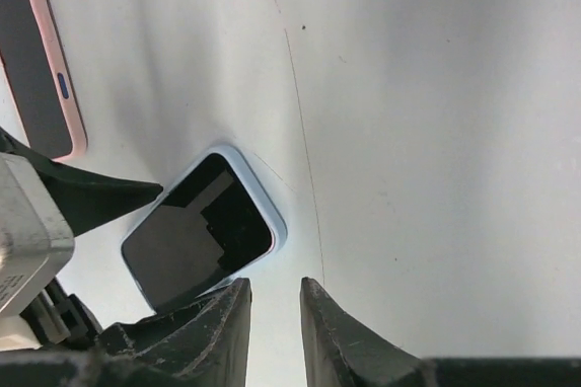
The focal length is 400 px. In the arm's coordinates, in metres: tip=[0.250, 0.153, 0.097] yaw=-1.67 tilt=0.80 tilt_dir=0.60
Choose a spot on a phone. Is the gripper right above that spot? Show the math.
Phone: pixel (216, 222)
Going straight down, the gripper lands at: (360, 225)
Gap right in the picture ≈ -0.094 m
Gap up in the picture ≈ -0.008 m
Picture right, in the arm's axes = (cos(yaw), sin(yaw)) = (cos(-1.67), sin(-1.67)) = (-0.099, -0.995)
Picture up, in the arm's axes = (-sin(yaw), cos(yaw)) = (0.995, -0.099)
Move = gap right * picture right + gap up * picture up = -0.094 * (-0.099, -0.995) + (-0.008) * (0.995, -0.099) = (0.001, 0.094) m
New position = tip + move = (0.250, 0.153) + (0.001, 0.094) = (0.251, 0.247) m
Distance to move = sqrt(0.001^2 + 0.094^2) = 0.094 m
Lined up (within 0.02 m)? 0.094 >= 0.02, so no
